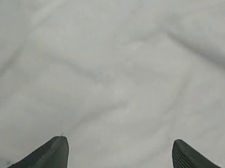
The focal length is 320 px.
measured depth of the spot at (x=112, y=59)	0.249 m
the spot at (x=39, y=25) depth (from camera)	0.223 m
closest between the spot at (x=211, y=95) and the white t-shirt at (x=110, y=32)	the white t-shirt at (x=110, y=32)
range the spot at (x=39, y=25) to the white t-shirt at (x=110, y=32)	0.052 m
